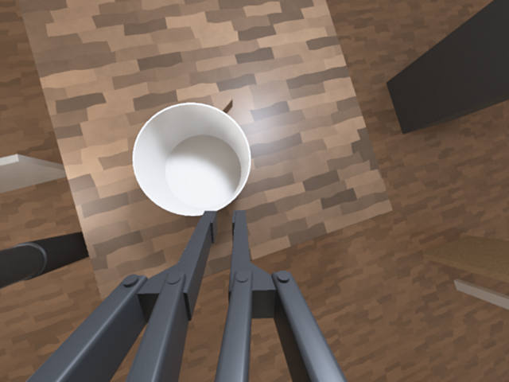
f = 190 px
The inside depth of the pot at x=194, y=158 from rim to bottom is 153 millimetres.
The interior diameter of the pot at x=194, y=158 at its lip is 227 millimetres.
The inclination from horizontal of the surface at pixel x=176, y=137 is 86 deg.
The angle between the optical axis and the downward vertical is 8 deg.
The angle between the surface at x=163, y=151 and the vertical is 4 deg.
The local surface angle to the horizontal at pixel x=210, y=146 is 0 deg.
